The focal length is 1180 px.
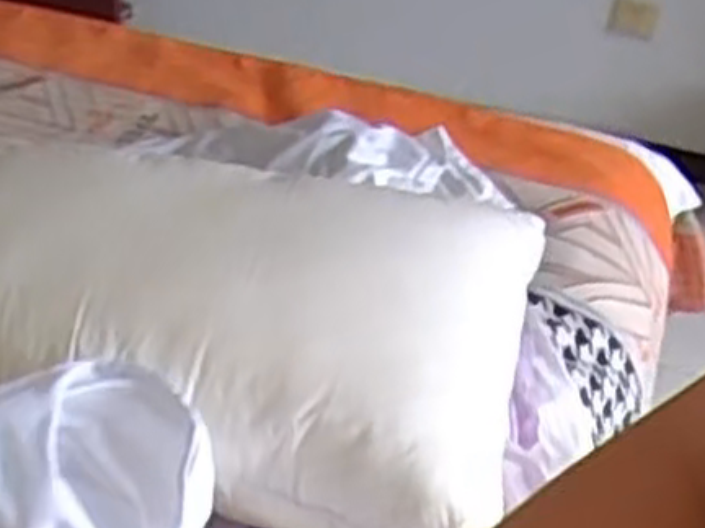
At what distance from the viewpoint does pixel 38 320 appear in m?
0.873

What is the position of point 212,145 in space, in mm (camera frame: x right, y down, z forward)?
(-152, -128, 1267)

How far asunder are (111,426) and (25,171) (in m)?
0.320

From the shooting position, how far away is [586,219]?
4.191ft

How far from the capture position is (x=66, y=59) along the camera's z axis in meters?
1.502

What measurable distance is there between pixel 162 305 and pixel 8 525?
0.198 metres

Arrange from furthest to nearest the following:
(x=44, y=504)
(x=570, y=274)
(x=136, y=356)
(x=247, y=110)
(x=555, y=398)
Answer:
(x=247, y=110) → (x=570, y=274) → (x=555, y=398) → (x=136, y=356) → (x=44, y=504)

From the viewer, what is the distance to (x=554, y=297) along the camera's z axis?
114.2 cm

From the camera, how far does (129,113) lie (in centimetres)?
135.8

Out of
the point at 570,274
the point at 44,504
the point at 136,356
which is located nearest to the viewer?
the point at 44,504

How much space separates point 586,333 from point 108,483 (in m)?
0.534

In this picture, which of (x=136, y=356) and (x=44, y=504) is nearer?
(x=44, y=504)

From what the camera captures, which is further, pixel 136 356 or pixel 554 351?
pixel 554 351

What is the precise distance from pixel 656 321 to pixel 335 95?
45.0 centimetres

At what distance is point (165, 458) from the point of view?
787 mm

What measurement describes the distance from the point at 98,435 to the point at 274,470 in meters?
0.127

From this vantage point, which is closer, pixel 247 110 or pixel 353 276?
pixel 353 276

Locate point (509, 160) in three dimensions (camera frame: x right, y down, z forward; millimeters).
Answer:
(184, -123, 1419)

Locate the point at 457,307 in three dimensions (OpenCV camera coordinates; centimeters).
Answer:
(8.2, 3.4, 95.3)

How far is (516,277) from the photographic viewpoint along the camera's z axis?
1028 mm

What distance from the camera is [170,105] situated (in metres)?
1.374

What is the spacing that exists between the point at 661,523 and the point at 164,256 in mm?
539

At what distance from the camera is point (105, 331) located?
2.776 feet
